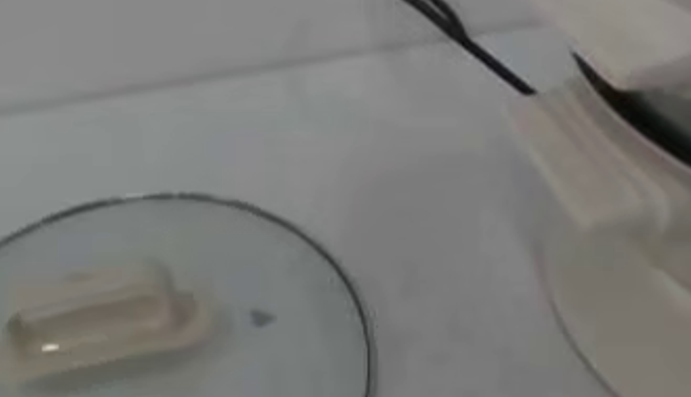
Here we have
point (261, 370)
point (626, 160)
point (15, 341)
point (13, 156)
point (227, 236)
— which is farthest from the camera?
point (13, 156)

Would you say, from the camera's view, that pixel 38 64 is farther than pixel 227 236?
Yes

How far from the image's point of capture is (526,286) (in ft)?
1.305

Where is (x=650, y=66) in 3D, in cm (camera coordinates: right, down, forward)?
(8.5, -3.7, 20.9)

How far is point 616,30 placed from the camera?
0.223 m

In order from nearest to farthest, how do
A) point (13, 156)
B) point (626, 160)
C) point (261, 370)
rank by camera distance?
point (626, 160) < point (261, 370) < point (13, 156)

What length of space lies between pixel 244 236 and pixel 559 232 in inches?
7.17

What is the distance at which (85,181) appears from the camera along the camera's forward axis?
18.99 inches

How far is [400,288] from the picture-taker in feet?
1.307

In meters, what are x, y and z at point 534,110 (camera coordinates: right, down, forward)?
(0.079, -0.037, 0.309)

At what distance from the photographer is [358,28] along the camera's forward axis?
1.958 ft

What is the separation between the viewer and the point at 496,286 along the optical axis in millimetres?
398

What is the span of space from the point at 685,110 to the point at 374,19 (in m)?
0.381

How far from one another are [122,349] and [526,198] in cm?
26.9

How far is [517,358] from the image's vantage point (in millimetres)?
360

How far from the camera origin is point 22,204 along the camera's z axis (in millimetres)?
464

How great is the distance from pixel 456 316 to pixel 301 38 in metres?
0.302

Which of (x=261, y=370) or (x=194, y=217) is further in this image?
(x=194, y=217)

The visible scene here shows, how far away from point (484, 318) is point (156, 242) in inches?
7.93

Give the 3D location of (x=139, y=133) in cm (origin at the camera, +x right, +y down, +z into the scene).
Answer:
(-16.0, -5.1, 52.8)

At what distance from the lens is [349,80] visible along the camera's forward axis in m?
0.576

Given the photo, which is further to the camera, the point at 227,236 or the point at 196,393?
the point at 227,236

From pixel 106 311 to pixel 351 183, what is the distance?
20.3cm
